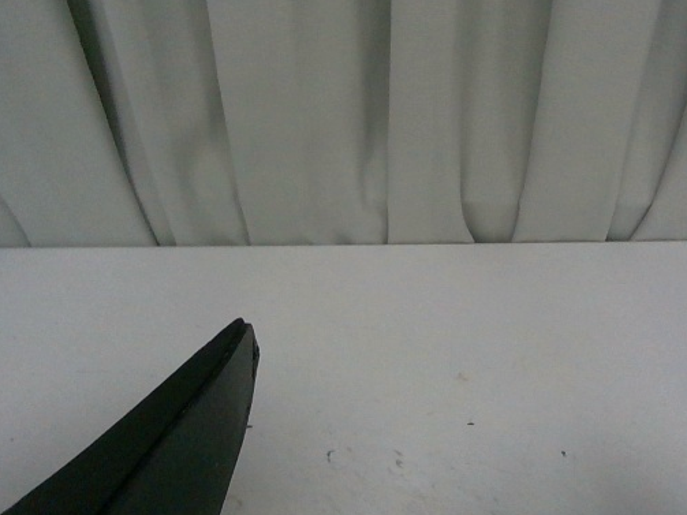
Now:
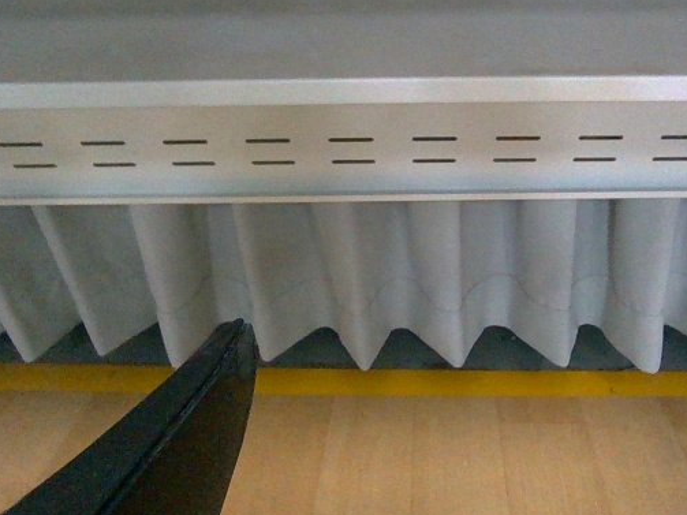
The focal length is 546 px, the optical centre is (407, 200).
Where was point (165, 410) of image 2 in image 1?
on the gripper
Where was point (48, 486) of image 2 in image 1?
on the gripper
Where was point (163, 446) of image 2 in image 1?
on the gripper
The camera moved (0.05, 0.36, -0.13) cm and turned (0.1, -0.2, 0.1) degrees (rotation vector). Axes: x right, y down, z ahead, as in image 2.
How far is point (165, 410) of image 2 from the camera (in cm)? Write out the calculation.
Same point in image 1: it moves with the camera, so can't triangulate
Depth ≈ 7.3 cm
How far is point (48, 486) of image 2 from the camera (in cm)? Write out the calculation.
Same point in image 1: it moves with the camera, so can't triangulate
Depth ≈ 6.3 cm
